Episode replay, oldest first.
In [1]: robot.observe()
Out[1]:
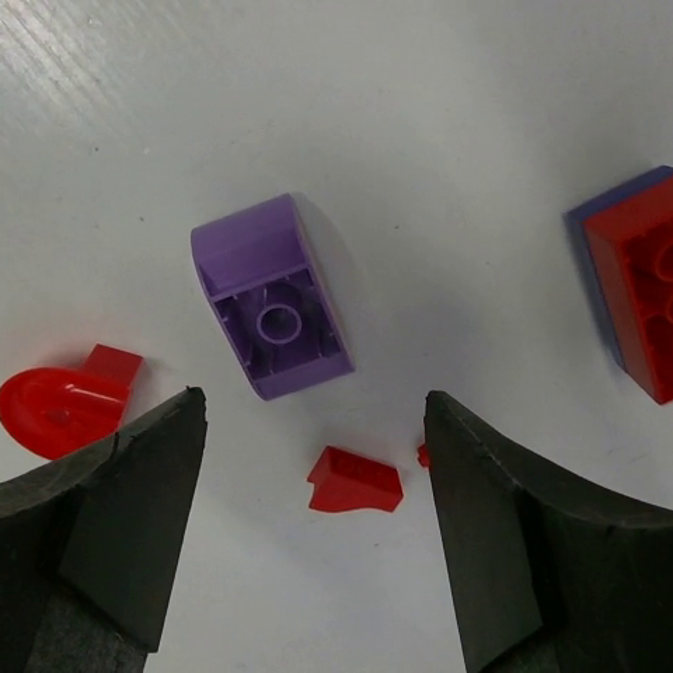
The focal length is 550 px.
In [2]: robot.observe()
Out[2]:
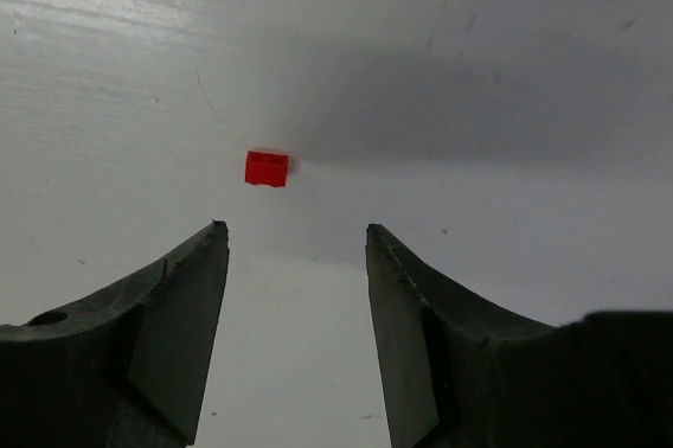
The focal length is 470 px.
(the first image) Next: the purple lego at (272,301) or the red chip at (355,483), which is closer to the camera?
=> the purple lego
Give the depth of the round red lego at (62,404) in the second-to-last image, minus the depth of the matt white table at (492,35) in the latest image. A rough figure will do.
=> 3 centimetres
